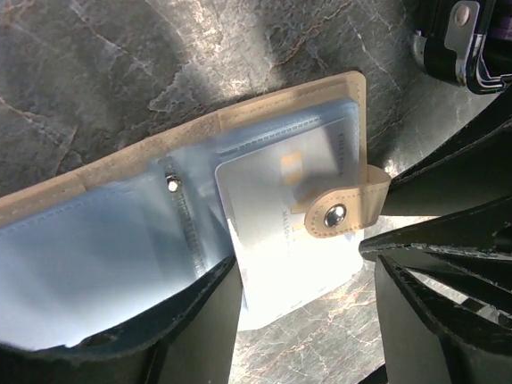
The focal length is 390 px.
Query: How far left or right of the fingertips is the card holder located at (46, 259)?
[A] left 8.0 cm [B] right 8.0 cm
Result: A
